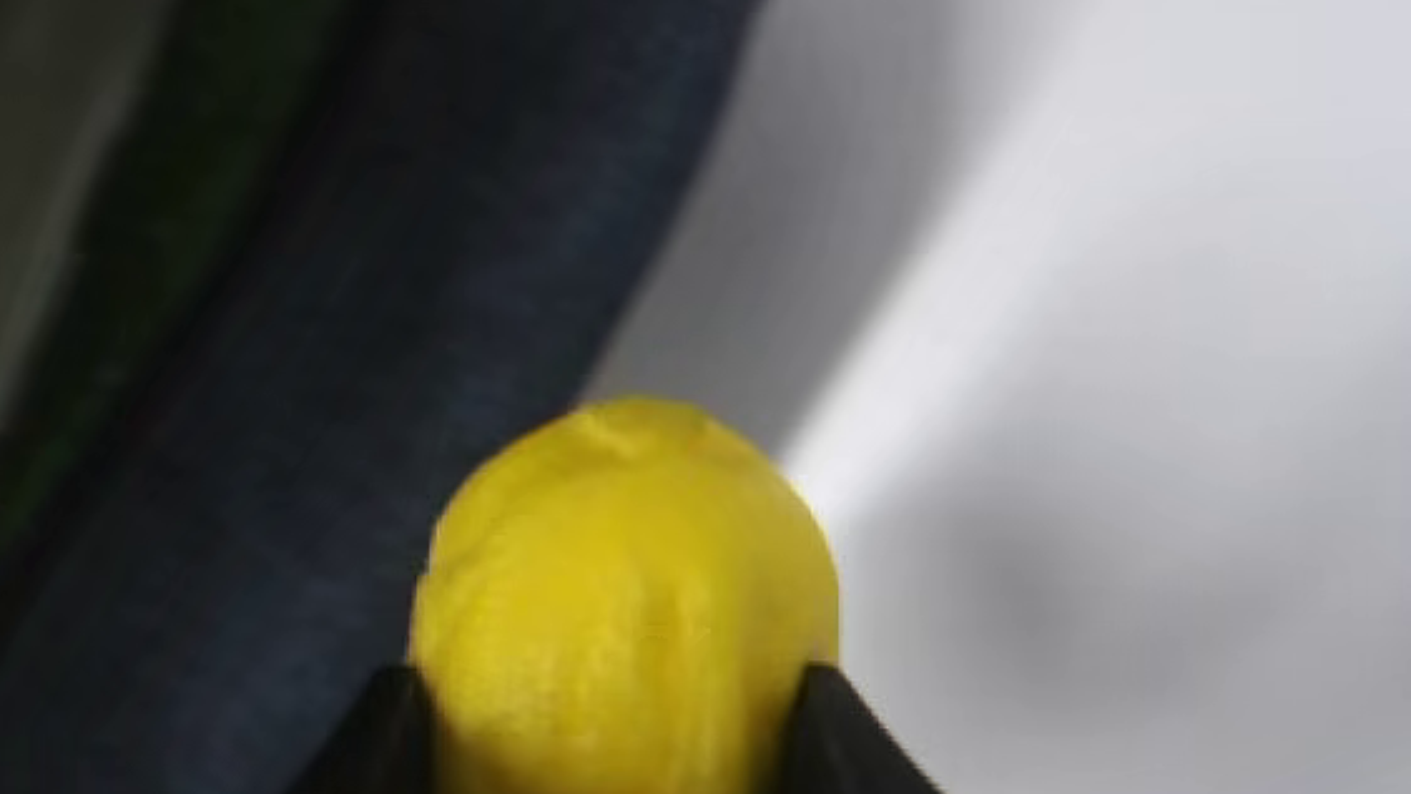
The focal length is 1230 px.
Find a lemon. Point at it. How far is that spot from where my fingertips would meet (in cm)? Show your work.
Where the fingertips would meet: at (601, 748), depth ≈ 12.1 cm
Lemon: at (626, 604), depth ≈ 10.2 cm
Forward = object depth − fingertip depth = 10.2 − 12.1 = -1.9 cm
Right of the fingertips ≈ 0.2 cm
Down from the fingertips ≈ -1.6 cm
Straight-line distance = √(forward² + right² + down²) = √((-1.9)² + 0.2² + (-1.6)²) = 2.5 cm
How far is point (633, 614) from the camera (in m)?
0.102
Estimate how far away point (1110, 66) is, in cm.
20.2
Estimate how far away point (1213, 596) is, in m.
0.192
